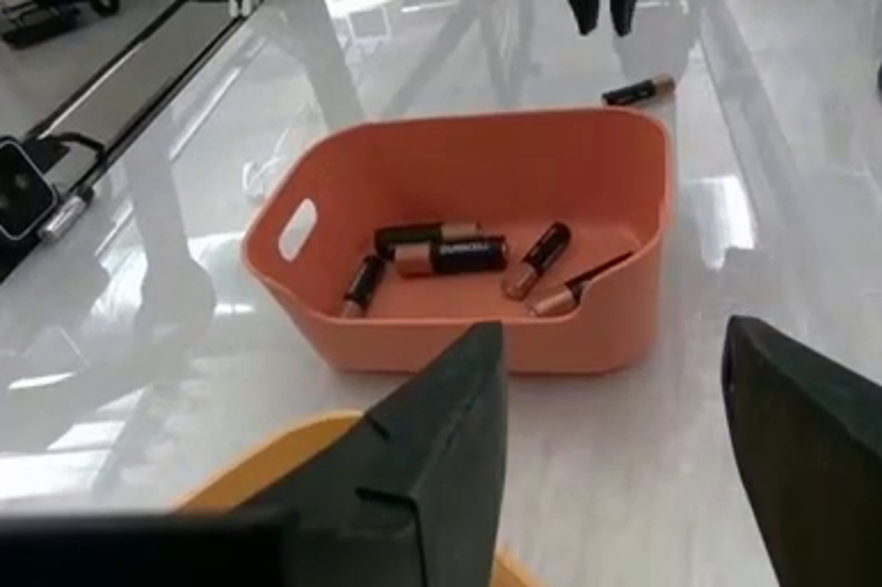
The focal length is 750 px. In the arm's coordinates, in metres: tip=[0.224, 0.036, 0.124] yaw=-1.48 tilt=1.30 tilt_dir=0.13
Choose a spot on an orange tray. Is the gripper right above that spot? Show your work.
Orange tray: at (579, 172)
Going straight down, the gripper lands: below the image
Gap right in the image ≈ -0.012 m
Gap up in the image ≈ 0.196 m
Image right, in the arm's axes = (cos(yaw), sin(yaw)) = (cos(-1.48), sin(-1.48)) = (0.091, -0.996)
Image up, in the arm's axes = (-sin(yaw), cos(yaw)) = (0.996, 0.091)
Move = gap right × image right + gap up × image up = -0.012 × (0.091, -0.996) + 0.196 × (0.996, 0.091) = (0.194, 0.030) m
Goal = tip + move = (0.224, 0.036) + (0.194, 0.030) = (0.418, 0.066) m
Length of the move = √(0.194² + 0.030²) = 0.196 m
Lined up (within 0.02 m)? 0.196 ≥ 0.02, so no
